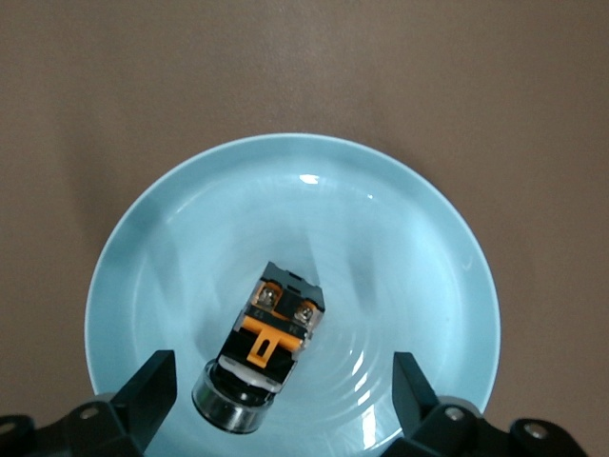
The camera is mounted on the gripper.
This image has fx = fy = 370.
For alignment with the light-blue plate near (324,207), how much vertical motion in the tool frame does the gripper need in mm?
up 73

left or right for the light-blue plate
right

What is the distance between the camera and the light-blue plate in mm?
174

